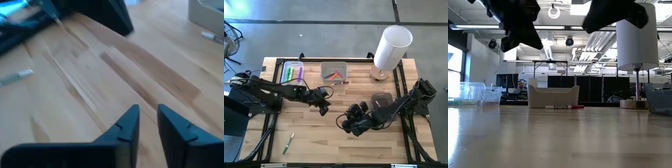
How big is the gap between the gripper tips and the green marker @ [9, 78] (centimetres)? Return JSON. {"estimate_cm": 42.7}
